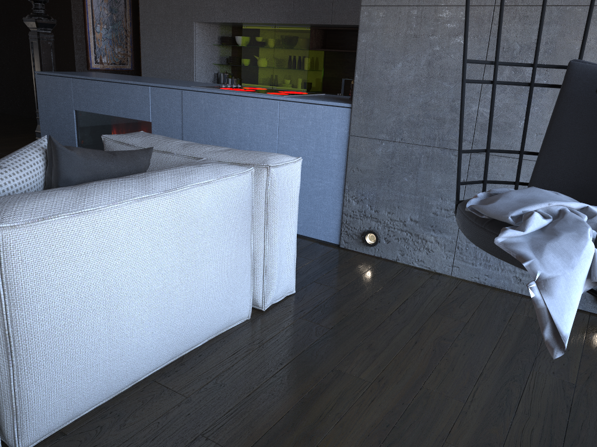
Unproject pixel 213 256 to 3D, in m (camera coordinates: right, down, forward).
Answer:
(-0.30, 0.11, 1.84)

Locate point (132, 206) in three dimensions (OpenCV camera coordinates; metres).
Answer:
(-0.50, -0.06, 1.54)

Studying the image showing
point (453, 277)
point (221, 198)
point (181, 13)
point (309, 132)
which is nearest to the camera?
point (221, 198)

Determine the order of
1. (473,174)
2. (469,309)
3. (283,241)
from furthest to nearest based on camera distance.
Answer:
1. (473,174)
2. (469,309)
3. (283,241)

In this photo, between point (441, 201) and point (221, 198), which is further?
point (441, 201)

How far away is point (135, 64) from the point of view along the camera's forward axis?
25.3 ft

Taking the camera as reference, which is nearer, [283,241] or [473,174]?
[283,241]

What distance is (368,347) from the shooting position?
6.64ft

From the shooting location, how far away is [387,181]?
9.27 ft

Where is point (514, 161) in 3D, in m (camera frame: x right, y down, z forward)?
(1.03, -0.31, 2.45)

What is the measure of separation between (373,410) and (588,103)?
1.11 meters

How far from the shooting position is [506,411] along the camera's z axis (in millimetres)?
1691

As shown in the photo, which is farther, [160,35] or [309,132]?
[160,35]

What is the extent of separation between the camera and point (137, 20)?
7.59 metres

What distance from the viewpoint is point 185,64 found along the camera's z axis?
6405 millimetres

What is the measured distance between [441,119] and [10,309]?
6.83 ft

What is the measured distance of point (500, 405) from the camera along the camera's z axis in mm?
1718

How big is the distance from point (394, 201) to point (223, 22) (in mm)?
4201

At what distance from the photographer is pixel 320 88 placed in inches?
245

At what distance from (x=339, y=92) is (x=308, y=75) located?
0.46 m

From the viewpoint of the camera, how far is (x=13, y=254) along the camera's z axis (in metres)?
1.24

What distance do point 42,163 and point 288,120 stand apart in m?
1.67

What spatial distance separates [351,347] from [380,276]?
76 centimetres
